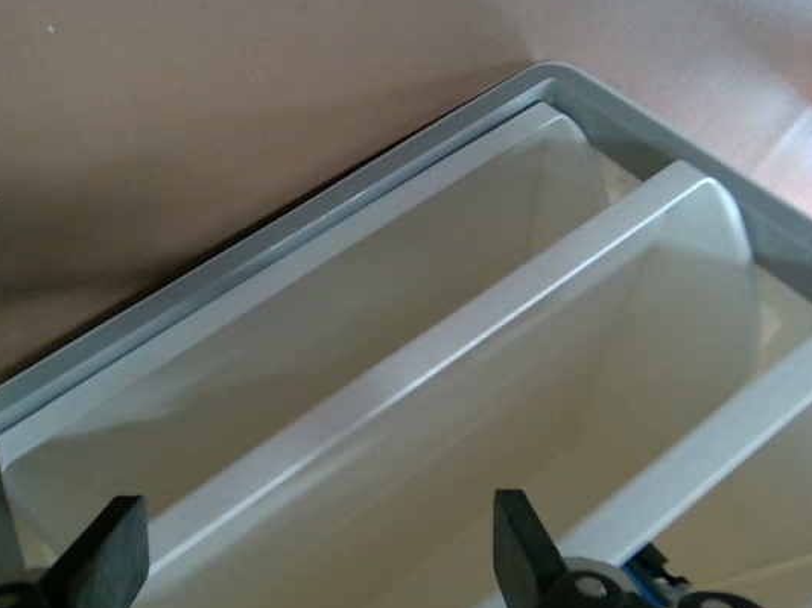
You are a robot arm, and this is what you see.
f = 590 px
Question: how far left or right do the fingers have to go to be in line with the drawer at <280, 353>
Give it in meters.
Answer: 0.022 m to the left

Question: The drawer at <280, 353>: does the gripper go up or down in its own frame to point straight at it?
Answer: up

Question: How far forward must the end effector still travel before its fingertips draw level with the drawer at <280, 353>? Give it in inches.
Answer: ~3.0 in

